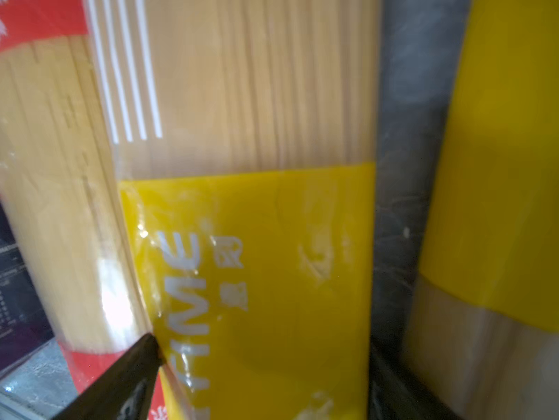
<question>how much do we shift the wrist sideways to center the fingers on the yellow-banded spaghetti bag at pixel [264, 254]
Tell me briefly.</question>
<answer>0.1 inches right, approximately.</answer>
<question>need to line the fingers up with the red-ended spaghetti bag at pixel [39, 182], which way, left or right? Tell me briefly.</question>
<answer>Left.</answer>
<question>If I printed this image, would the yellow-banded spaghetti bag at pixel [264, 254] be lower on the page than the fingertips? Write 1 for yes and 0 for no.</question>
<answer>0.</answer>
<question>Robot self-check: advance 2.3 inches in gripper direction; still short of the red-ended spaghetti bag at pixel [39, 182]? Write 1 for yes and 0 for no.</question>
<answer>0</answer>
